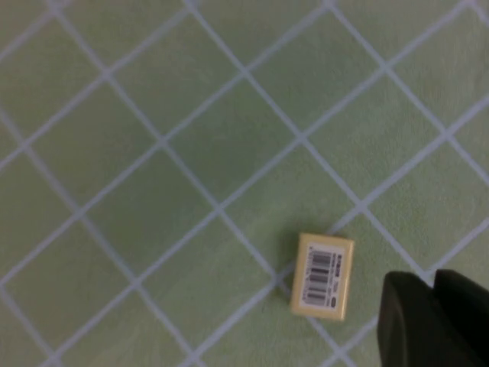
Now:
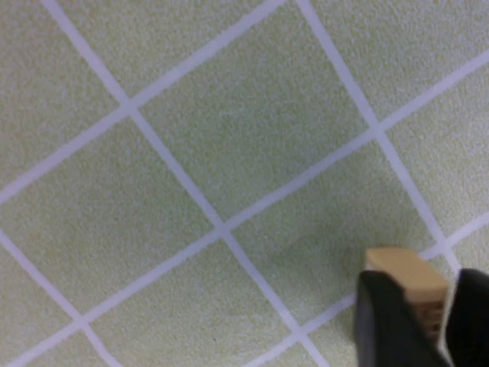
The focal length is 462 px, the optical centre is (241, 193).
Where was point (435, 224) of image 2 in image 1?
[349, 197]
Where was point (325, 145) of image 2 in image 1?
[272, 157]
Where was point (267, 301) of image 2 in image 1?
[254, 259]
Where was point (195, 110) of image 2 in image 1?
[198, 146]
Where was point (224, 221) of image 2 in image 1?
[221, 208]
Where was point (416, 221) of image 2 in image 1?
[336, 196]
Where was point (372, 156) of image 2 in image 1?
[300, 160]
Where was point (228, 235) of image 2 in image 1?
[224, 217]
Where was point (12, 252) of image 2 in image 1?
[101, 240]
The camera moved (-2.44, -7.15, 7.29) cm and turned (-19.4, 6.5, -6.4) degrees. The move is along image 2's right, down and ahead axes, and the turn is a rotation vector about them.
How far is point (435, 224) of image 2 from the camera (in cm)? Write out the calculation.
Match in image 1: (349, 197)
Lens distortion: small
Corrected for the turn = (349, 197) rotated by (19.4, -6.5, 6.4) degrees = (307, 46)
Shift in y = 46 - 224 = -178 px
Pixels from centre = 46 - 193 = -147 px
Depth = (focal length · move down - pixels from centre · move ahead) / shift = (462 · (-7.15) - (-147) · 7.29) / (-178) = (-3303.3 - (-1071.63)) / (-178) = -2231.67 / (-178) = 12.5 cm
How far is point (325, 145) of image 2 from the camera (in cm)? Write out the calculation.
Match in image 1: (272, 157)
Lens distortion: small
Corrected for the turn = (272, 157) rotated by (19.4, -6.5, 6.4) degrees = (233, -10)
Shift in y = -10 - 145 = -155 px
Pixels from centre = -10 - 193 = -203 px
Depth = (focal length · move down - pixels from centre · move ahead) / shift = (462 · (-7.15) - (-203) · 7.29) / (-155) = (-3303.3 - (-1479.87)) / (-155) = -1823.43 / (-155) = 11.8 cm
